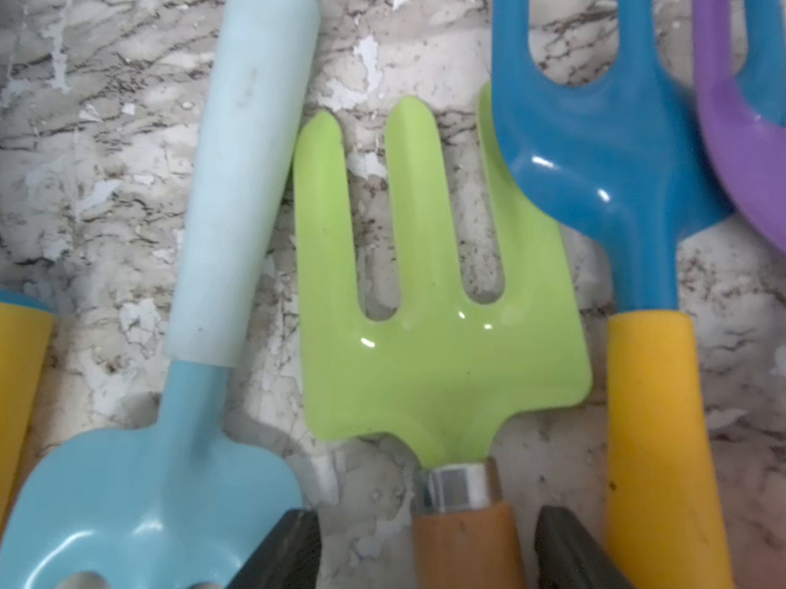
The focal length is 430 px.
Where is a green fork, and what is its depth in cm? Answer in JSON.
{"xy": [426, 376], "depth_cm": 10.0}
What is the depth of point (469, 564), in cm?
8.5
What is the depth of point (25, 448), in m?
0.115
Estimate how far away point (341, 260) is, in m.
0.109
